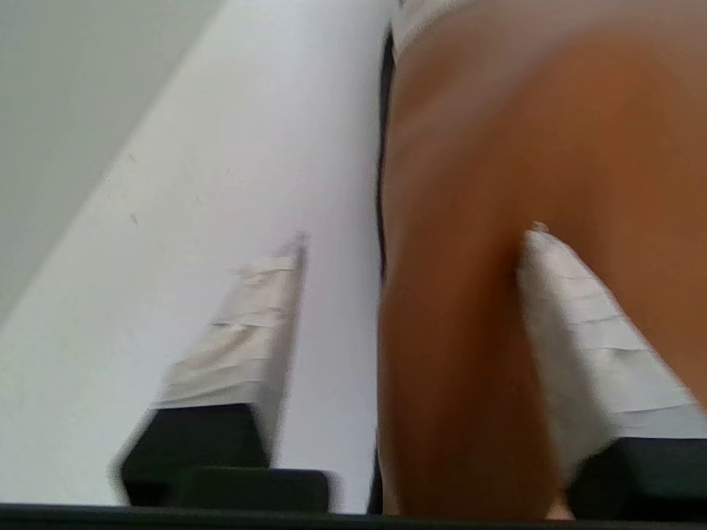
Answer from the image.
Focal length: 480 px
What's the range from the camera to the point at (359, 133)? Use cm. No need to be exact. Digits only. 26
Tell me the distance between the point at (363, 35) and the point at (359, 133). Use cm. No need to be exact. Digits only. 9
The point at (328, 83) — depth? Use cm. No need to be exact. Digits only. 28
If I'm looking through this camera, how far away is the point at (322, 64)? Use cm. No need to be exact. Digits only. 28
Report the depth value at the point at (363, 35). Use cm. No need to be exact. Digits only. 31
